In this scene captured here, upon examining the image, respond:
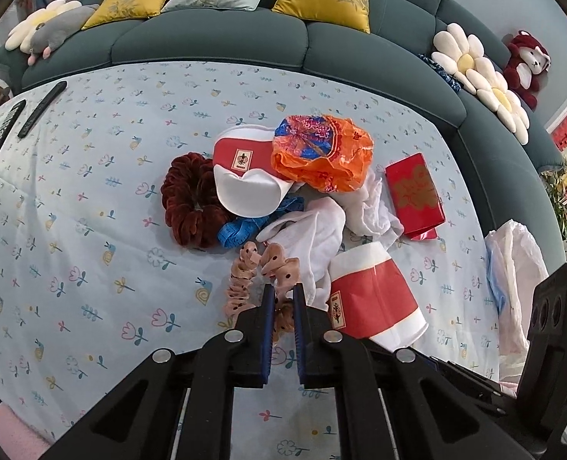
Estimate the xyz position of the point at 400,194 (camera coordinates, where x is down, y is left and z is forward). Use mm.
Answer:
(-41, -133, 245)

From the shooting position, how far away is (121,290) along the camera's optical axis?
0.521ft

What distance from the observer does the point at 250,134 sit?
207 millimetres

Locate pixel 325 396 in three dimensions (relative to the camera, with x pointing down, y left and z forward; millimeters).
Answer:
(135, -34, 155)

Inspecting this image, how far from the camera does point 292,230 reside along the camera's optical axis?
0.18 metres

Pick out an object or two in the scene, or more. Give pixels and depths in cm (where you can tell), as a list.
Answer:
- flower-print tablecloth [90,217]: 17.7 cm
- dark red scrunchie [190,206]: 18.3 cm
- blue tape measure [252,229]: 19.1 cm
- white bag [513,272]
- red packet [414,194]: 23.0 cm
- orange wrapper [321,156]

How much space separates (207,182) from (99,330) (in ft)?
0.52

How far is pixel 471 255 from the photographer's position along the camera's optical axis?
252 millimetres

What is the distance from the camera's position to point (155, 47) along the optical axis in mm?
517

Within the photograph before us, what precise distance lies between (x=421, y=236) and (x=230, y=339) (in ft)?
0.77

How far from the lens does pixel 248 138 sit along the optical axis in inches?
8.10

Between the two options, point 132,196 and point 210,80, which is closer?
point 132,196

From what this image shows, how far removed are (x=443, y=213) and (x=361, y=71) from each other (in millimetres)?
649

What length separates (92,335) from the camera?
135mm

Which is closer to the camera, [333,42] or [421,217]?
[421,217]

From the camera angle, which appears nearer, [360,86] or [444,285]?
[444,285]

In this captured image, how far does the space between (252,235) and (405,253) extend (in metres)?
0.16

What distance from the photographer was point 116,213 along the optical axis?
0.19 meters
